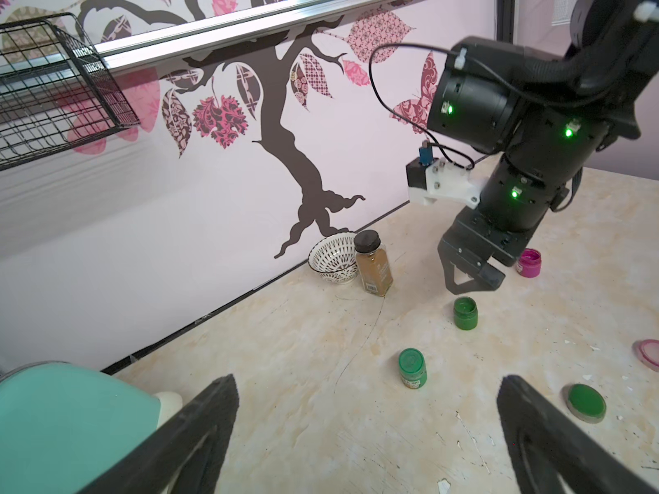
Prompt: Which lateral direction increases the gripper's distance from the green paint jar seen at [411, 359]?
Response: left

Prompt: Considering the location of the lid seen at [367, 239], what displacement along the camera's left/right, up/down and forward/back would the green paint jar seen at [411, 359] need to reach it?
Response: 2.1 inches to the left, 5.5 inches up, 3.9 inches forward

